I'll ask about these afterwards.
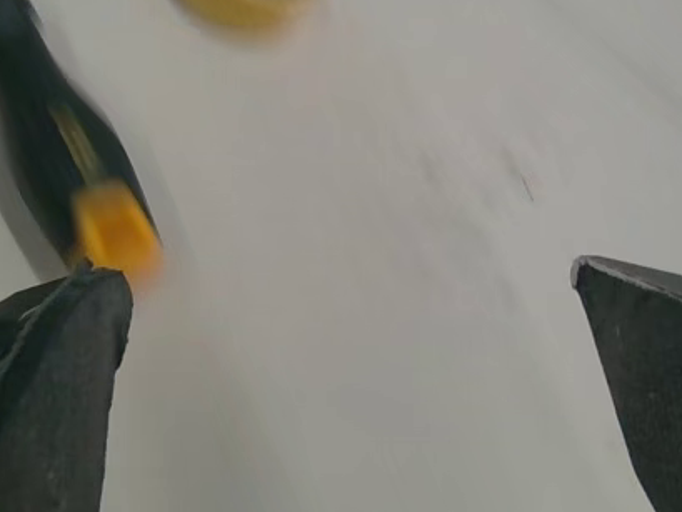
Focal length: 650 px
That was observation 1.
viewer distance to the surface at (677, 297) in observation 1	77 millimetres
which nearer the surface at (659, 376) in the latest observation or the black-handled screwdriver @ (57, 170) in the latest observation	the surface at (659, 376) in the latest observation
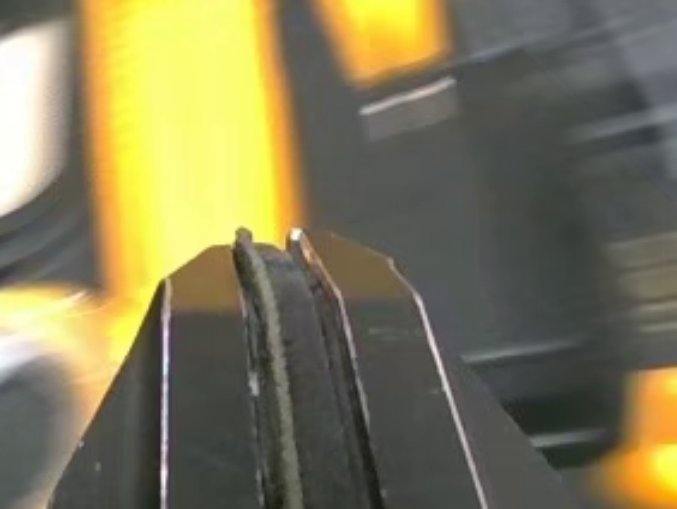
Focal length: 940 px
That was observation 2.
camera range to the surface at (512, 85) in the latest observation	186 millimetres
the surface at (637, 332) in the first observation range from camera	87 millimetres
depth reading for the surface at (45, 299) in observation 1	78 millimetres
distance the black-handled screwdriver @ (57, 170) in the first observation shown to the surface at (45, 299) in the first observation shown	86 millimetres
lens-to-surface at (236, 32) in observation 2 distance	199 millimetres
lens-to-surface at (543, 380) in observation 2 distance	154 millimetres
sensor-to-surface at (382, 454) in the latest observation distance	65 millimetres
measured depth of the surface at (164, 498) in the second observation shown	62 millimetres
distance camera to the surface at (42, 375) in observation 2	152 millimetres
